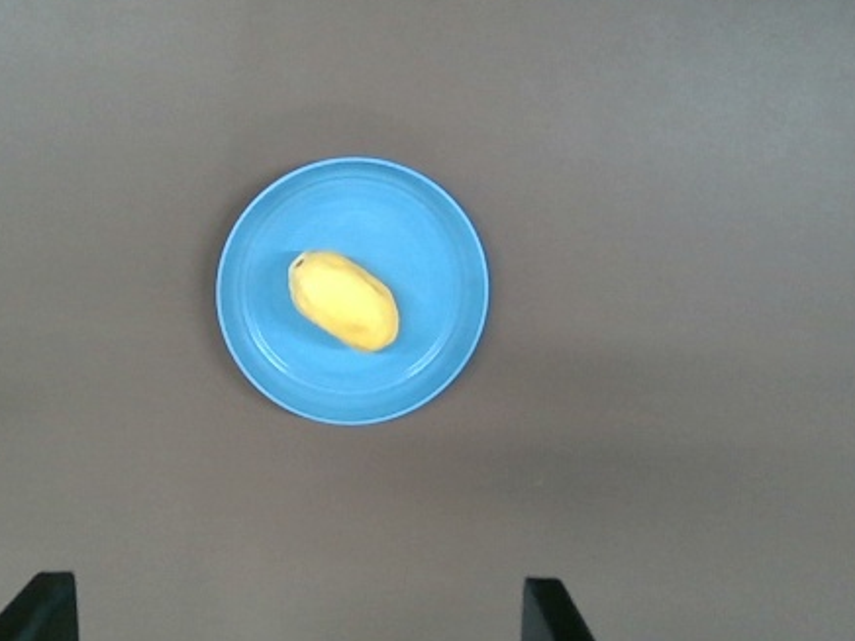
**how long the yellow potato seen at 336,295 in real life
a. 2cm b. 9cm c. 5cm**
b

**Looking at this photo, what's the depth of the yellow potato seen at 336,295?
a. 138cm b. 52cm c. 84cm**
b

**Give your best guess for how wide the yellow potato seen at 336,295 is.
a. 5cm b. 15cm c. 9cm**
a

**How broad is the plate seen at 365,208?
a. 9cm b. 13cm c. 20cm**
c

**How far off is the plate seen at 365,208 from whoever took this picture?
a. 38cm b. 56cm**
b

**dist the plate seen at 365,208 to the yellow potato seen at 336,295?
a. 2cm b. 8cm c. 14cm d. 4cm**
b

